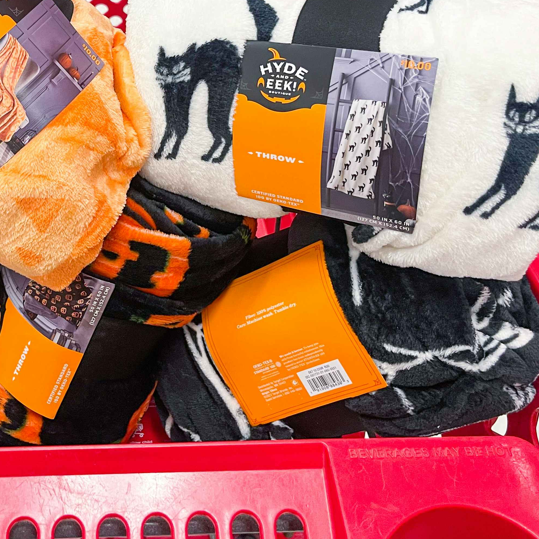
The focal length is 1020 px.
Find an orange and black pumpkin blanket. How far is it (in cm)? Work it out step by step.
Location: (130, 328)
Edge pixels: (12, 443), (221, 212)
Span in the image = sqrt((221 - 12)^2 + (443 - 212)^2) = 312 px
True span ≈ 23.4 cm
Distance from the camera = focal length * true span / span in the image = 1020 * 23.4 / 312 = 76.5 cm
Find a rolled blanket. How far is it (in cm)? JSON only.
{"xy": [471, 100], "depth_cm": 61.1}
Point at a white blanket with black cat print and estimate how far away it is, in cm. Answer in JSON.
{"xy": [490, 128], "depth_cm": 61.0}
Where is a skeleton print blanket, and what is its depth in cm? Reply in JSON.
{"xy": [403, 338], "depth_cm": 70.3}
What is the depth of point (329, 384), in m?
0.734
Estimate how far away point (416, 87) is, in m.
0.618
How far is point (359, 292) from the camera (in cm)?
71.4
